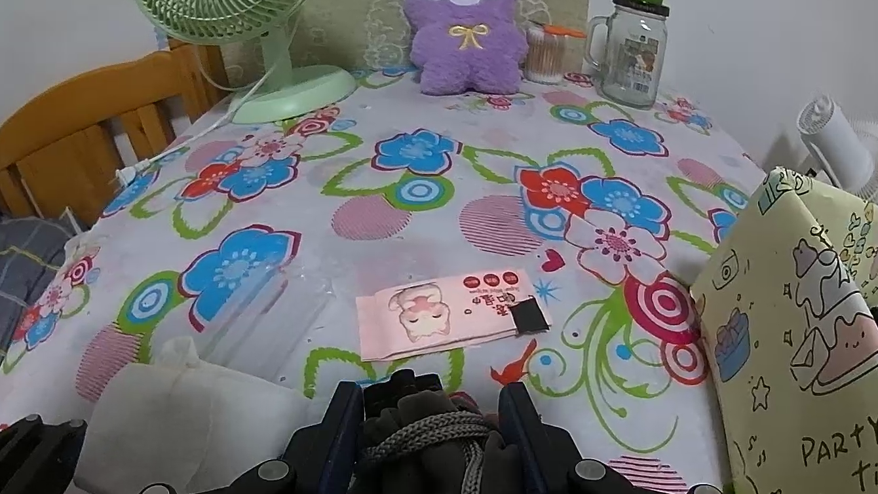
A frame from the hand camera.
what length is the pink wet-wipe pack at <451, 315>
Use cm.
about 9.0 centimeters
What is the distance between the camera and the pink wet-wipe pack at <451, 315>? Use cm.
about 19.2 centimeters
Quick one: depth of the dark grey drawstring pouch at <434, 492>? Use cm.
about 9.2 centimeters
